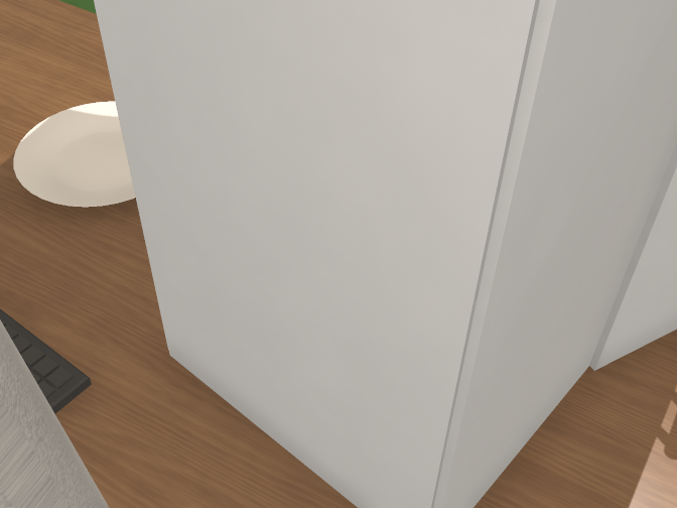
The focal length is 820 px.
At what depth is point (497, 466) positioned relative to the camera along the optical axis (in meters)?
0.661

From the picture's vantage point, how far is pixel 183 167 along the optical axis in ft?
1.818

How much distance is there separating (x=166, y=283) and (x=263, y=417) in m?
0.139

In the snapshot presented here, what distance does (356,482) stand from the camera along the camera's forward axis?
0.644m

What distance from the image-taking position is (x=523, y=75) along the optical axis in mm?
325

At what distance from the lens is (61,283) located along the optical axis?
833mm

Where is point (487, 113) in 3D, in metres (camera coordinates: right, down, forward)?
(0.063, -0.059, 0.345)

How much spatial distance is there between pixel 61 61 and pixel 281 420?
66.2 centimetres

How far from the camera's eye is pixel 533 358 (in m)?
0.566

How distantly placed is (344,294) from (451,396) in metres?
0.089

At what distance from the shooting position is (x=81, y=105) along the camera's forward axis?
101.0cm

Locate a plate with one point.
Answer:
(77, 157)

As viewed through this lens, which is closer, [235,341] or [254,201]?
[254,201]

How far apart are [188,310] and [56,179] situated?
0.341 m

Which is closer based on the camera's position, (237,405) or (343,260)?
(343,260)

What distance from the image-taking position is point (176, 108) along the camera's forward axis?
51.8 centimetres

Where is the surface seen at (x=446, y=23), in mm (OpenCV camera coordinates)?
(44, -94, 334)

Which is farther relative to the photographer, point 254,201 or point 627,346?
point 627,346
